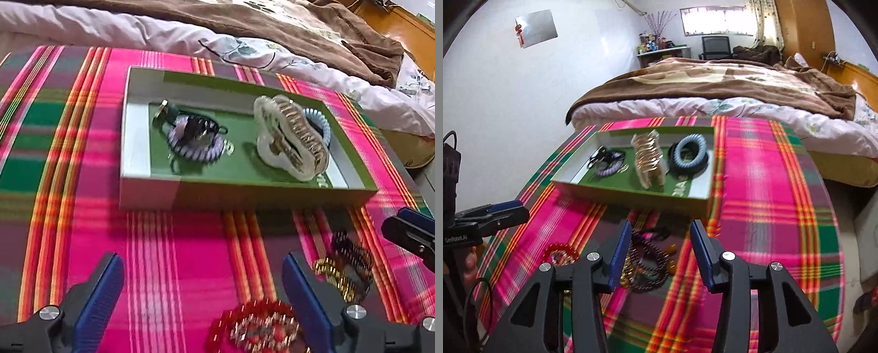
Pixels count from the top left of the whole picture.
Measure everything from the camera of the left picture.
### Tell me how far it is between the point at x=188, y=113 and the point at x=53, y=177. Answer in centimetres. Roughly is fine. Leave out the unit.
15

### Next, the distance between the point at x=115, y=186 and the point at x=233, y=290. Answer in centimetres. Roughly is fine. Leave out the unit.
12

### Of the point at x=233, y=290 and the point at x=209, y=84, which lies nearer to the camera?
point at x=233, y=290

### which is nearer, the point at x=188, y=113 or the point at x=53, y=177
point at x=53, y=177

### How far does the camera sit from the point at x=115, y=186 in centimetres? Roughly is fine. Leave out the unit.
20

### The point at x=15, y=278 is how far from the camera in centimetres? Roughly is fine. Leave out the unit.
13

